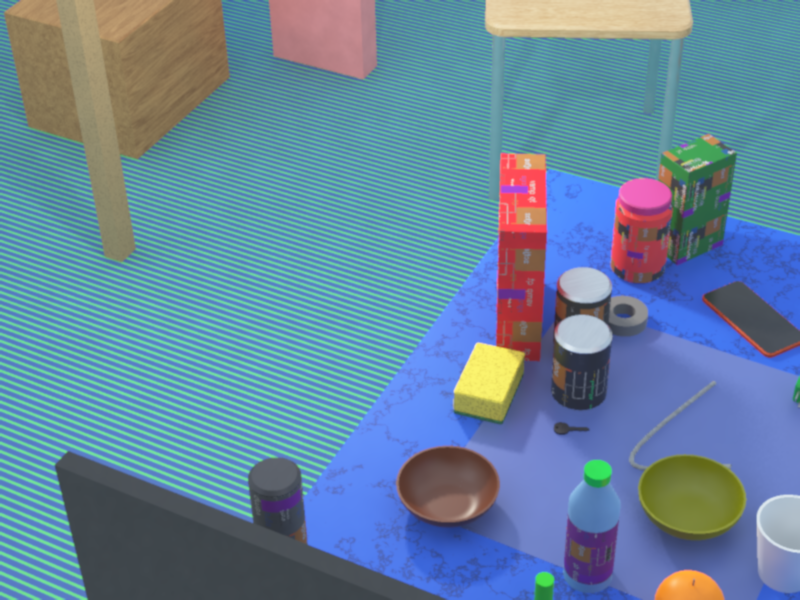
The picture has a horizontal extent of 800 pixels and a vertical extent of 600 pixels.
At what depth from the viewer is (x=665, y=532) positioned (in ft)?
5.754

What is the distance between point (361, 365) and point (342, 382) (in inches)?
2.44

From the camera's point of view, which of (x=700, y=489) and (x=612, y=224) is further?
(x=612, y=224)

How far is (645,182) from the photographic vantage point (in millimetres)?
2097

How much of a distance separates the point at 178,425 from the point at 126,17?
3.585 ft

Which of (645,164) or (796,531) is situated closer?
(796,531)

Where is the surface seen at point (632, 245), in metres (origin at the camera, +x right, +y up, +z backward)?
(0.331, 0.078, -2.093)

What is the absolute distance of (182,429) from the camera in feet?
9.367

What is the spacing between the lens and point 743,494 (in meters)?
1.768

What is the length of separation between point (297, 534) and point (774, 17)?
297.3cm

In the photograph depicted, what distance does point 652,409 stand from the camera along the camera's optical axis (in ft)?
6.365

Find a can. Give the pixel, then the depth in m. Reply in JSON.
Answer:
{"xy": [581, 362], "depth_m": 1.880}

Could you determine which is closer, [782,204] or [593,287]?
[593,287]

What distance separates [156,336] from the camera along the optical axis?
120.75 inches

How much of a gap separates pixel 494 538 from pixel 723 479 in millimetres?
293

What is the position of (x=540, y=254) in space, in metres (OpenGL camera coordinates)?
(0.181, 0.059, -1.896)

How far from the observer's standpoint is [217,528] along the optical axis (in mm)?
1256

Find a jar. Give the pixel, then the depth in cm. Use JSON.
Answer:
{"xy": [641, 231], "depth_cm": 207.3}

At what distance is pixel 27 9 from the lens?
11.410ft
